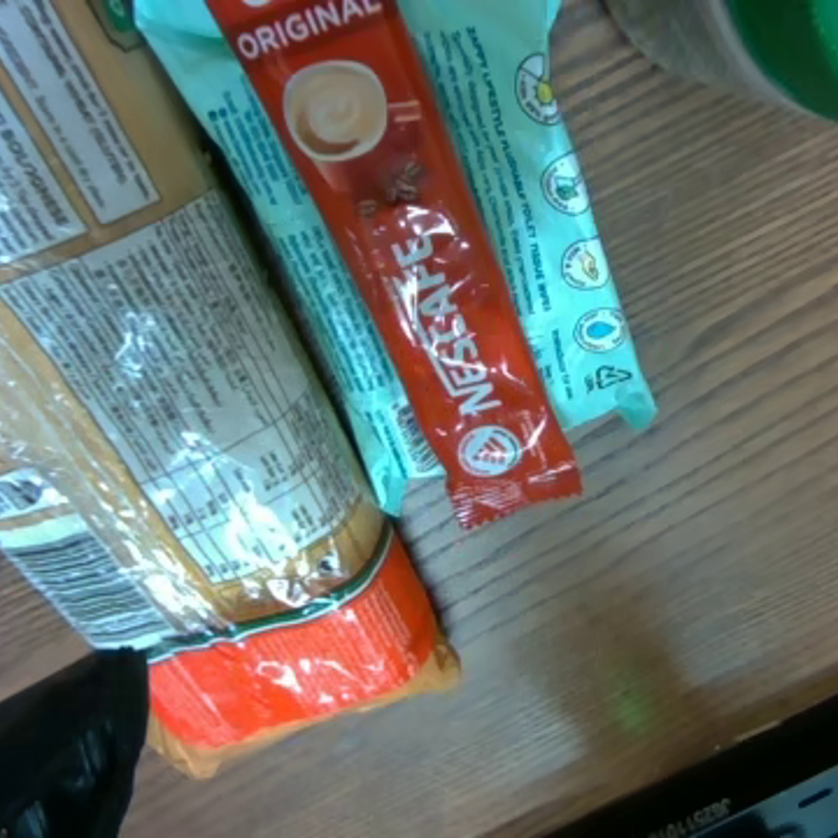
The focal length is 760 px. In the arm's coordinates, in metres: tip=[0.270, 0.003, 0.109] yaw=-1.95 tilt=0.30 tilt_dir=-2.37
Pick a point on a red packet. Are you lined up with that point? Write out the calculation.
Red packet: pixel (324, 50)
Spot straight below the gripper: (409, 382)
Gap right in the image ≈ -0.010 m
Gap up in the image ≈ 0.066 m
Image right, in the arm's axes = (cos(yaw), sin(yaw)) = (cos(-1.95), sin(-1.95)) = (-0.370, -0.929)
Image up, in the arm's axes = (-sin(yaw), cos(yaw)) = (0.929, -0.370)
Move = gap right · image right + gap up · image up = -0.010 · (-0.370, -0.929) + 0.066 · (0.929, -0.370) = (0.065, -0.015) m
New position = tip + move = (0.270, 0.003) + (0.065, -0.015) = (0.335, -0.012) m
Distance to move = √(0.065² + (-0.015)²) = 0.067 m
Lined up (within 0.02 m)? 0.067 ≥ 0.02, so no
